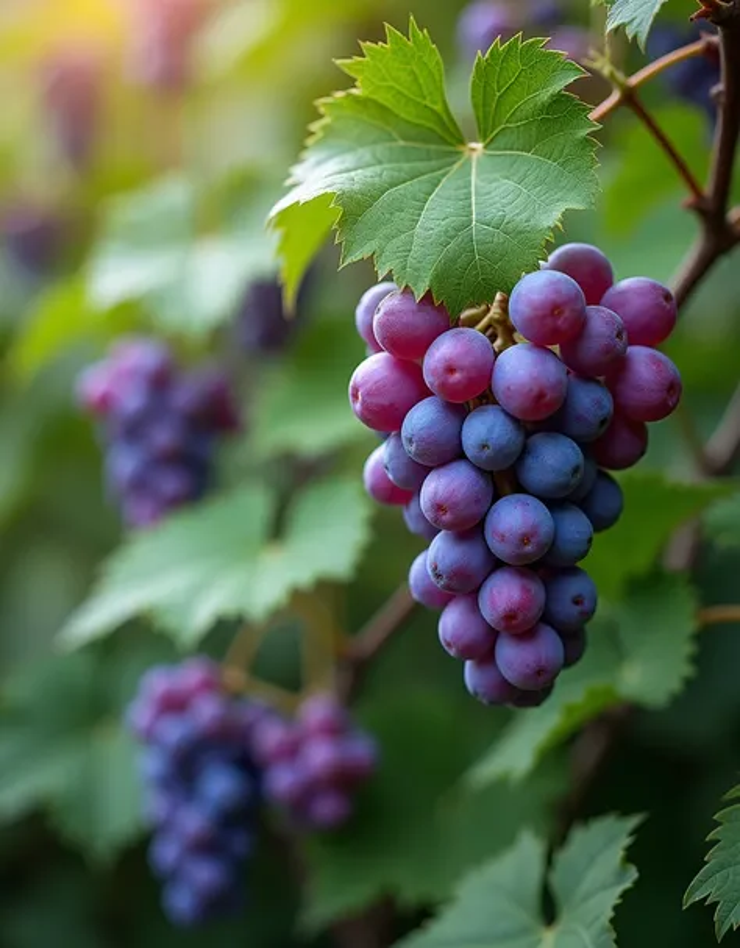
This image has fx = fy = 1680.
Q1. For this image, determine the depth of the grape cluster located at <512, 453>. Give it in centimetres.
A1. Relative to the camera, the grape cluster located at <512, 453> sits at a depth of 38.4 centimetres.

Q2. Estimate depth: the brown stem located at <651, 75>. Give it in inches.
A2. The camera sees the brown stem located at <651, 75> at a depth of 16.7 inches.

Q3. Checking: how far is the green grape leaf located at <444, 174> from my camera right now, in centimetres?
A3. The depth of the green grape leaf located at <444, 174> is 41.2 centimetres.

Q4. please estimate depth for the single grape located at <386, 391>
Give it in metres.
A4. Along the camera's viewing axis, the single grape located at <386, 391> is 0.394 metres out.

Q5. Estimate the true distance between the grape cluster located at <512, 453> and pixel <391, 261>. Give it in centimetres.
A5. The 3D distance between the grape cluster located at <512, 453> and pixel <391, 261> comes to 5.3 centimetres.

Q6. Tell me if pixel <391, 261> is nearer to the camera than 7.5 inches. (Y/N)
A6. N

